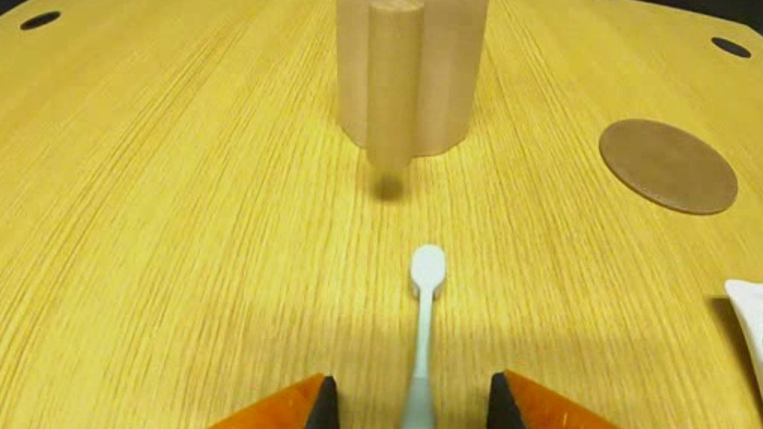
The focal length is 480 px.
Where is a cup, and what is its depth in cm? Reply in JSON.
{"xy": [414, 41], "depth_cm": 17.3}
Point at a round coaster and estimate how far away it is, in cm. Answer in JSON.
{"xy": [661, 161], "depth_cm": 25.4}
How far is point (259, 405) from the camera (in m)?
0.121
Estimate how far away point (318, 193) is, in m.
0.221
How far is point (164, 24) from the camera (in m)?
0.372
